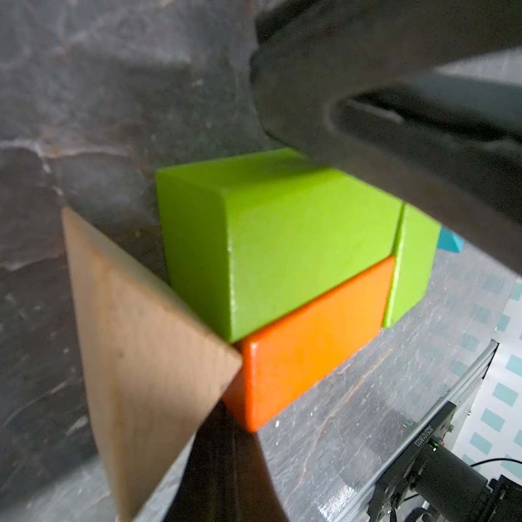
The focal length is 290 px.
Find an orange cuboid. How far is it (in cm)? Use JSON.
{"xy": [292, 352], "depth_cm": 7.3}
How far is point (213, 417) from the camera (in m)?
0.08
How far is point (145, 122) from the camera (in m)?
0.07
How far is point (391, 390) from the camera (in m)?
0.24
